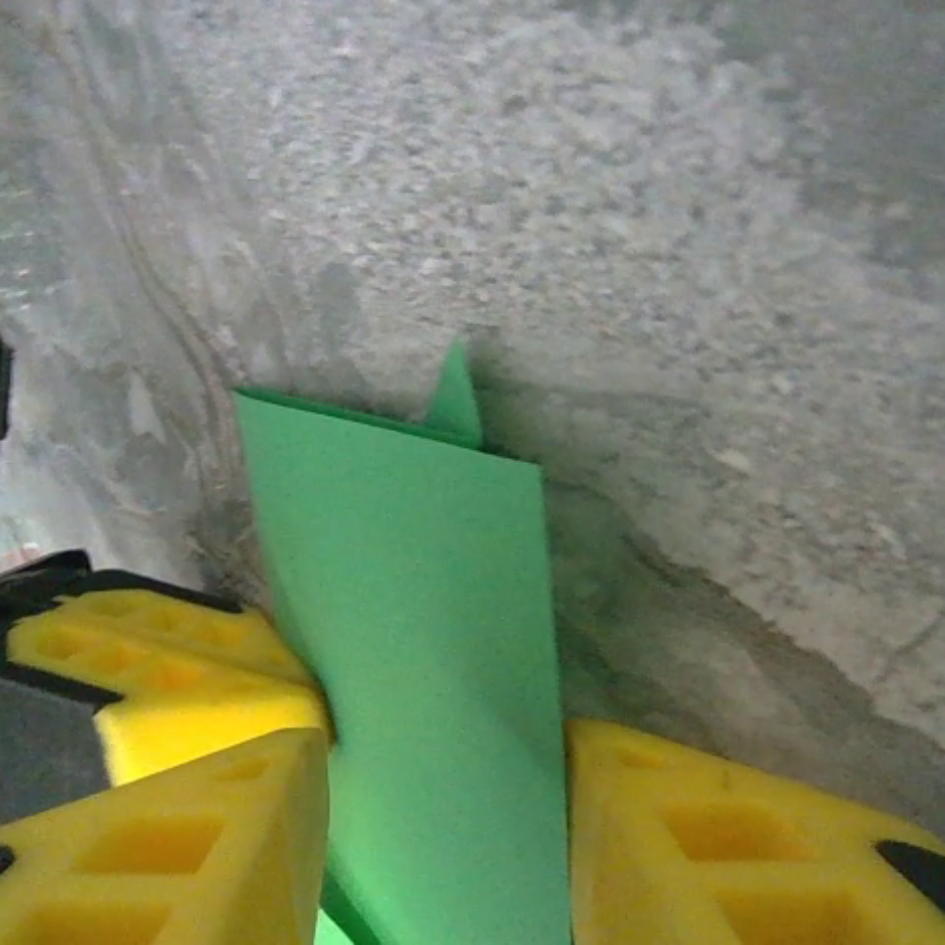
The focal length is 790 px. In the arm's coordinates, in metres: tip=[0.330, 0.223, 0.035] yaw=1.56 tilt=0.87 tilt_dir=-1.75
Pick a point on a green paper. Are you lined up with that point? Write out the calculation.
Green paper: pixel (403, 537)
Where the gripper would land if it went straight down: (519, 715)
Offset right in the image ≈ -0.024 m
Offset up in the image ≈ 0.017 m
Image right, in the arm's axes = (cos(yaw), sin(yaw)) = (cos(1.56), sin(1.56)) = (0.011, 1.000)
Image up, in the arm's axes = (-sin(yaw), cos(yaw)) = (-1.000, 0.011)
Move = offset right * image right + offset up * image up = -0.024 * (0.011, 1.000) + 0.017 * (-1.000, 0.011) = (-0.017, -0.024) m
Goal = tip + move = (0.330, 0.223) + (-0.017, -0.024) = (0.313, 0.199) m
Distance to move = sqrt((-0.017)^2 + (-0.024)^2) = 0.029 m
Lined up (within 0.02 m)? 0.029 >= 0.02, so no
